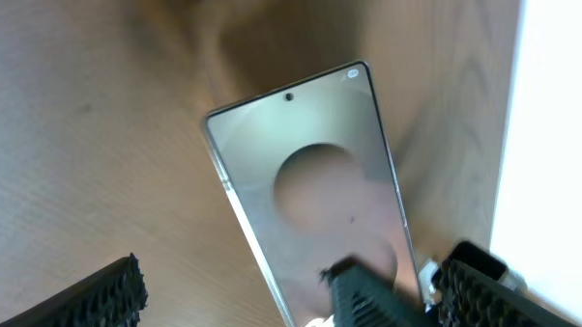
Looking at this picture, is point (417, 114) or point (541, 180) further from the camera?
point (541, 180)

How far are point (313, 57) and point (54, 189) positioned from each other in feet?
0.546

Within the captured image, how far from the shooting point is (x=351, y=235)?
161 millimetres

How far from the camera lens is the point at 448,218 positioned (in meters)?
0.530

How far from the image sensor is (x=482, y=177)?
533 millimetres

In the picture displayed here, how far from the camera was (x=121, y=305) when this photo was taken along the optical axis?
8.6 cm

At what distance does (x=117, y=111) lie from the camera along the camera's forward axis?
0.159 m

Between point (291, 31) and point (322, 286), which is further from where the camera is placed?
point (291, 31)

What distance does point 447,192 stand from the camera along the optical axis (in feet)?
1.542

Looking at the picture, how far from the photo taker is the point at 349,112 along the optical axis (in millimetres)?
141

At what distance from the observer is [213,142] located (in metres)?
0.131

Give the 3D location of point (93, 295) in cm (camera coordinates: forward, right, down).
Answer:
(7.5, -4.7, 3.1)

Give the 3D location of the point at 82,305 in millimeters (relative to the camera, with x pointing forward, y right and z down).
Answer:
(71, -47, 32)

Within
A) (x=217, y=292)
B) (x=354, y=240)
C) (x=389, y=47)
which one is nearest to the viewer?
(x=354, y=240)

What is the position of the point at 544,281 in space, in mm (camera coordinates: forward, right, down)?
(734, 617, 287)

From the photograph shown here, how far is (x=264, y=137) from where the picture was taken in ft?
0.443

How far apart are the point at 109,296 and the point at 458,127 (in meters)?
0.409

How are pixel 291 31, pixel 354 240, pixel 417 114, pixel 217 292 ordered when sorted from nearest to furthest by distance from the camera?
1. pixel 354 240
2. pixel 291 31
3. pixel 217 292
4. pixel 417 114

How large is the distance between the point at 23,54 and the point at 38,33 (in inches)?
0.41

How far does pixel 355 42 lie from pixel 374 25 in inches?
0.81

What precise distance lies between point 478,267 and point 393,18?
0.187 meters

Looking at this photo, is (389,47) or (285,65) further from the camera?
(389,47)

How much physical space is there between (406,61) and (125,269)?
10.19 inches
